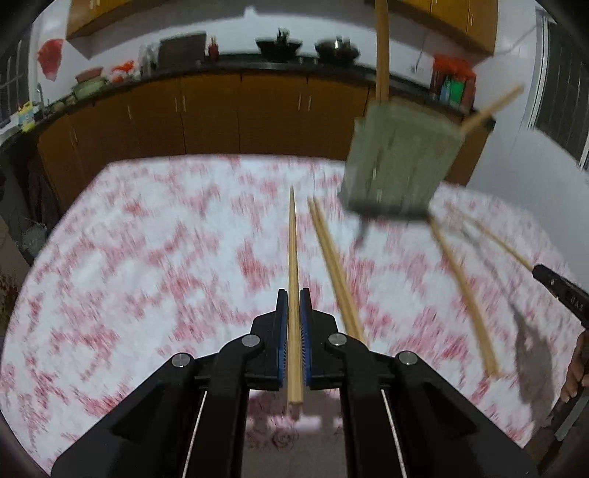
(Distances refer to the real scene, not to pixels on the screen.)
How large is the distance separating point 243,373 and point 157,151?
65.99 inches

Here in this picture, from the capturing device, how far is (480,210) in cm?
36.9

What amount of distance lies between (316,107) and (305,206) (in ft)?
3.88

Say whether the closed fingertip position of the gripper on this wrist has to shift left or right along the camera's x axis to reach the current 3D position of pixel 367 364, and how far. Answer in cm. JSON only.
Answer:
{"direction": "right", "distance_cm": 2.4}

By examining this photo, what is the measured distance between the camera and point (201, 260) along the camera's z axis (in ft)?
0.68

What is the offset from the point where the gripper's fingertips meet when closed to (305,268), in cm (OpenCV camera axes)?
(1.2, -0.6, 8.6)

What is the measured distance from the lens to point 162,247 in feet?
0.69

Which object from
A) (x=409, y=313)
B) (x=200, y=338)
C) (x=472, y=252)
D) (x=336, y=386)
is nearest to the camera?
(x=336, y=386)

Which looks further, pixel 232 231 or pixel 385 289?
pixel 232 231

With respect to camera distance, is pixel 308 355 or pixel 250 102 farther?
pixel 250 102

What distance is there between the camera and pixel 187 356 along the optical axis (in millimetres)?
65

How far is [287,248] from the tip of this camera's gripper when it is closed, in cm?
10.5

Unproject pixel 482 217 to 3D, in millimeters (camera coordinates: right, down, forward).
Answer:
(394, -45, 351)

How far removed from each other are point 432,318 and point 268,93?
134.2 cm

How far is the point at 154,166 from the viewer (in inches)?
12.94

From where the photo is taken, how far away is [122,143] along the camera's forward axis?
1.18m

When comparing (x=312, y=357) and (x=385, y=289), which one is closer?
(x=312, y=357)

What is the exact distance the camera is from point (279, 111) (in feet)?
3.95

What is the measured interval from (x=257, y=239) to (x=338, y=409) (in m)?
0.18

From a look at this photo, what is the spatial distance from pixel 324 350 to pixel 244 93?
1.39 m

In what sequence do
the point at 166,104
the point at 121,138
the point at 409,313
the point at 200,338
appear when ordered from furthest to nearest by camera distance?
1. the point at 121,138
2. the point at 166,104
3. the point at 409,313
4. the point at 200,338

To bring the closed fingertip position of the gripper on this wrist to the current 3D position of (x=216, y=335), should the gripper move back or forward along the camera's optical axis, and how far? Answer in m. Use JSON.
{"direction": "forward", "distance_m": 0.028}

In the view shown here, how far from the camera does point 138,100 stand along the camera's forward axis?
39.46 inches

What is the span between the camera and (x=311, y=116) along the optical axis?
1.24m

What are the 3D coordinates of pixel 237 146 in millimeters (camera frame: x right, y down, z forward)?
(-362, -593, 1350)

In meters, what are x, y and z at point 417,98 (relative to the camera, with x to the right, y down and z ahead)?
(0.810, -0.921, 1.119)

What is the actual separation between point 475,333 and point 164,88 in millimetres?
1641
